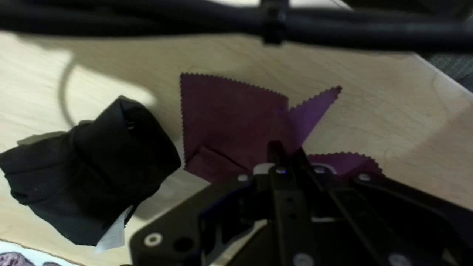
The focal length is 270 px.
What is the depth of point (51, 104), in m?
0.221
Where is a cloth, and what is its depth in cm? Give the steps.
Pixel: (86, 173)
Endpoints: (30, 207), (171, 141)
Size in the image = sqrt((171 - 30)^2 + (207 - 141)^2) = 156 px
Real size: about 11.9 cm
Distance from the camera = focal length * real size / size in the image = 270 * 11.9 / 156 = 20.6 cm
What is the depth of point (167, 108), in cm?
22.3
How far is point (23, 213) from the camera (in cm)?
28.9
